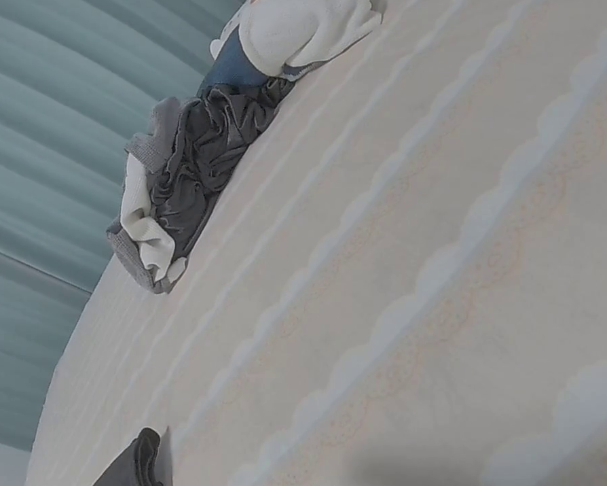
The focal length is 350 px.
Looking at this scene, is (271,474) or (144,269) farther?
(144,269)

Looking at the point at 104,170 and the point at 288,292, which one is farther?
the point at 104,170

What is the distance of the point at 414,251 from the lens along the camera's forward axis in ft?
0.51

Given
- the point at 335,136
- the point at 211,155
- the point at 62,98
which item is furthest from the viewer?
the point at 62,98

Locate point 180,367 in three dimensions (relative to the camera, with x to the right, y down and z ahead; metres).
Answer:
(-0.106, 0.103, 0.277)

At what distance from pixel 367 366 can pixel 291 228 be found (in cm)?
13.4

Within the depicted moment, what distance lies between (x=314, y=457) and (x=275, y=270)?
13.3 centimetres

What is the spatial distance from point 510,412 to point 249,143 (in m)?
0.43

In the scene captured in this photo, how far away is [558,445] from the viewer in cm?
7.4

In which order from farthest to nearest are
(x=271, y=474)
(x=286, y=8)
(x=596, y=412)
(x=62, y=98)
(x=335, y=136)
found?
(x=62, y=98) > (x=286, y=8) > (x=335, y=136) > (x=271, y=474) > (x=596, y=412)

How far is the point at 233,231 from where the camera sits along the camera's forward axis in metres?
0.34

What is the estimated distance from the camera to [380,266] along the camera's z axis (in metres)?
0.17

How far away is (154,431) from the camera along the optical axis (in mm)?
240

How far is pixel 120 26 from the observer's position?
49.81 inches

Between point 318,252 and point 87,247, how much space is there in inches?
67.70

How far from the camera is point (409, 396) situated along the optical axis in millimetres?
117

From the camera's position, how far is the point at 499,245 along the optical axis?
0.409 feet

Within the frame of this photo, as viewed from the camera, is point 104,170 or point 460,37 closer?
point 460,37

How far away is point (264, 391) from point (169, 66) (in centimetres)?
157.0

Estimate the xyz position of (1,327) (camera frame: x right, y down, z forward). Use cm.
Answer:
(-168.0, 36.8, 152.5)

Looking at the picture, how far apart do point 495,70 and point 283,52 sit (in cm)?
28.3

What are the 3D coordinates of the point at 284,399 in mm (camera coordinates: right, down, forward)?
(-9, 77, 164)

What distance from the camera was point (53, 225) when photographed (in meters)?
1.47
